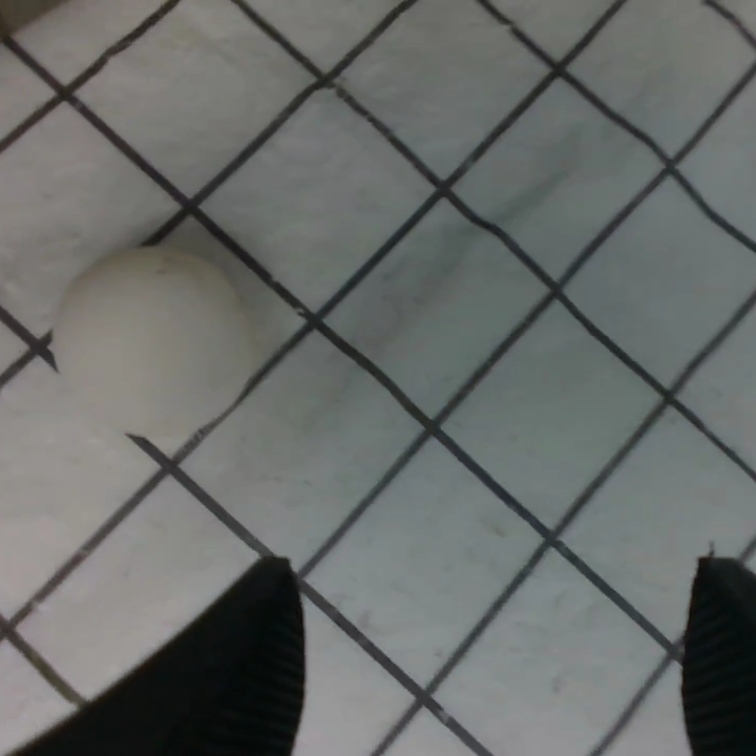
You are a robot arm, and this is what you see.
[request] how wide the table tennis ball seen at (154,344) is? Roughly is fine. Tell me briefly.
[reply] The true width of the table tennis ball seen at (154,344) is 4 centimeters.
